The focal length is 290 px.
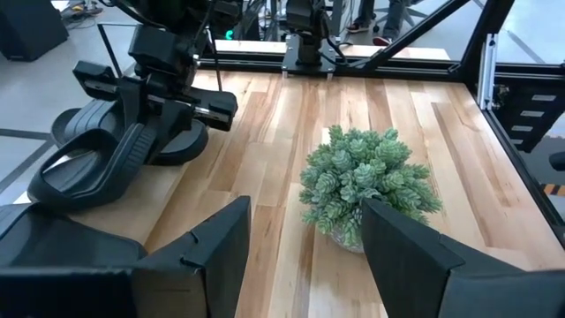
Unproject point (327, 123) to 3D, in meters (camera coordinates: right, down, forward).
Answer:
(0.086, -0.076, 0.569)

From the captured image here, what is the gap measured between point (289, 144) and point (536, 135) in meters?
0.648

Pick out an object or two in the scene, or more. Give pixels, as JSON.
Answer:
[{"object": "slide", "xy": [106, 168]}]

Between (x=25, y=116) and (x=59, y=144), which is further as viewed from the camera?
(x=25, y=116)

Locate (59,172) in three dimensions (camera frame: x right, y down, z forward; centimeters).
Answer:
(-28.5, 1.4, 35.8)

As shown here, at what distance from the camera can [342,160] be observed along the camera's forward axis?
0.990 feet

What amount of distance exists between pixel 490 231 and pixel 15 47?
3882 mm

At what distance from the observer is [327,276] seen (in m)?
0.353

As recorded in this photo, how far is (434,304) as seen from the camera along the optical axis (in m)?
0.061

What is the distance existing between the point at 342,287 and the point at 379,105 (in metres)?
0.401

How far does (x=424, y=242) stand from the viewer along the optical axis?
0.069 m

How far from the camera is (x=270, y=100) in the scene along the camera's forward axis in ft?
2.069

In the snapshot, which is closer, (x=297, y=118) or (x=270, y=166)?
(x=270, y=166)

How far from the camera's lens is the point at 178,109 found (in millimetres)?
333

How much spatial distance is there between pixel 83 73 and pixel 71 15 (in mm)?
4356

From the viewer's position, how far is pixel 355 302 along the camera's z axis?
330 mm

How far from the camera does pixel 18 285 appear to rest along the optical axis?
1.34 inches

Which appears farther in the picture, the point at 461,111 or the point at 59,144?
the point at 461,111
